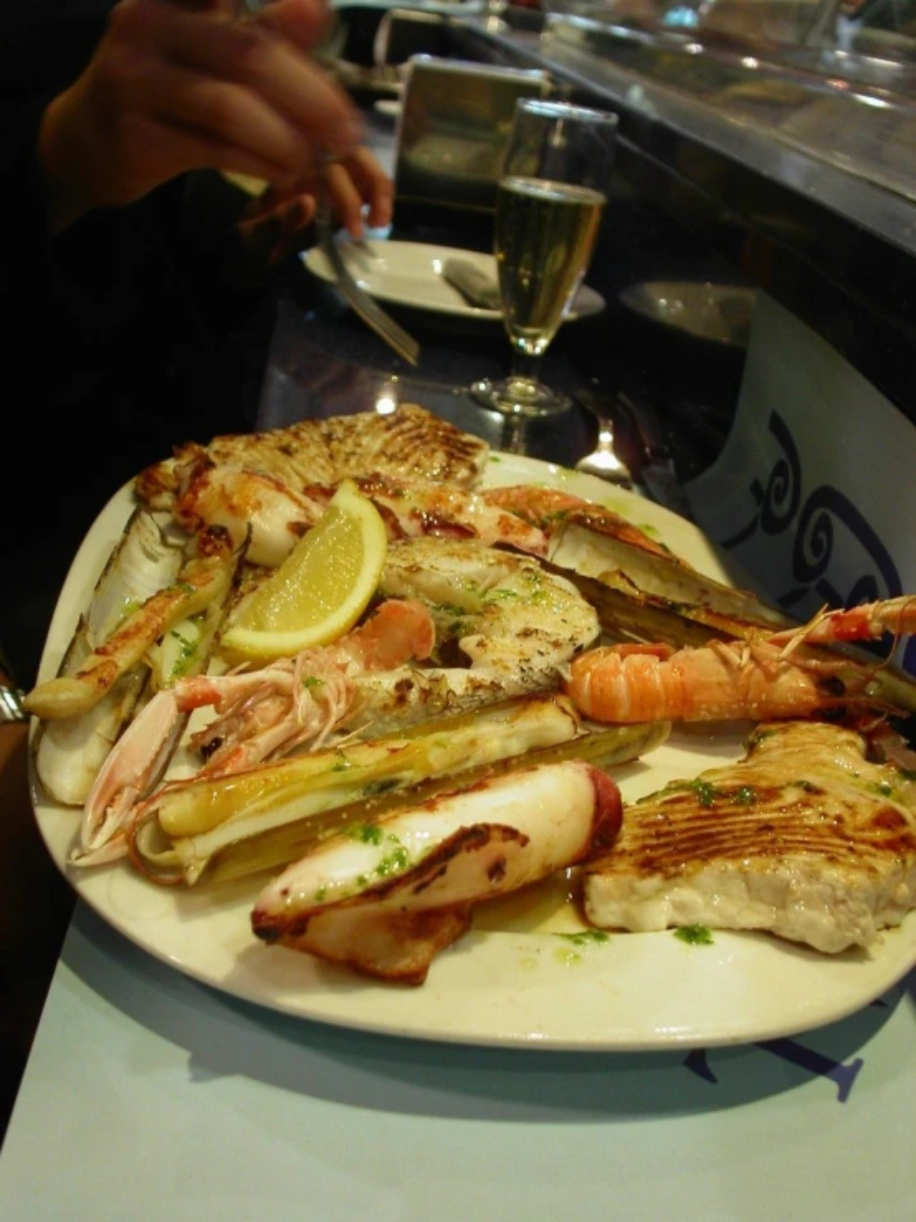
1. Determine whether the spot at pixel (691, 680) is positioned at a distance of less than 100 cm from the camera.
Yep
2. distance camera the grilled squid at (437, 868)
39.3 cm
3. how far away is the white oval plate at (424, 276) from the camera in this shot
87.7 cm
